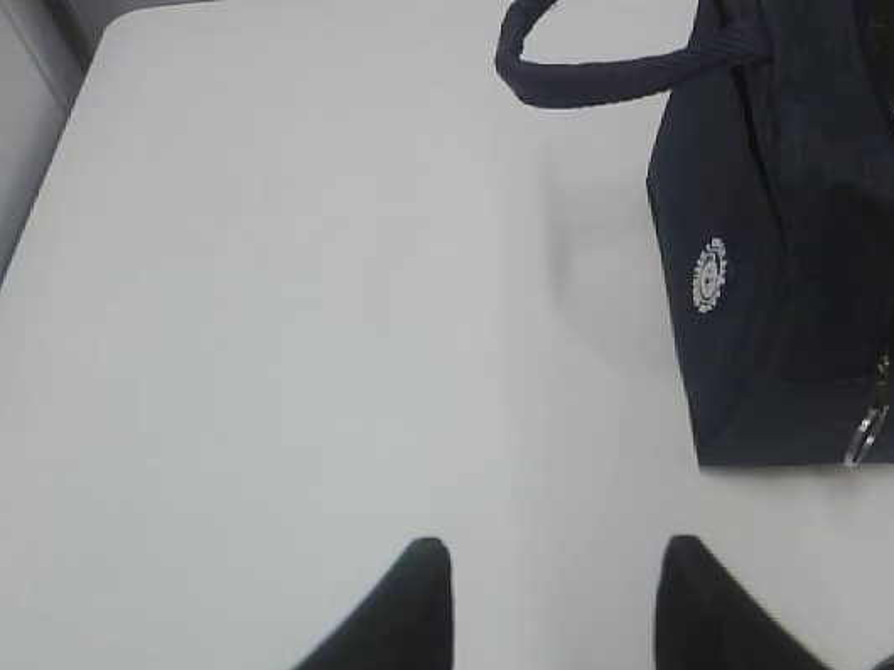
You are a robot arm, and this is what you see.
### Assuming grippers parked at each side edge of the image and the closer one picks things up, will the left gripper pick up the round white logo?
no

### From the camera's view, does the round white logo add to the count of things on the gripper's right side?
yes

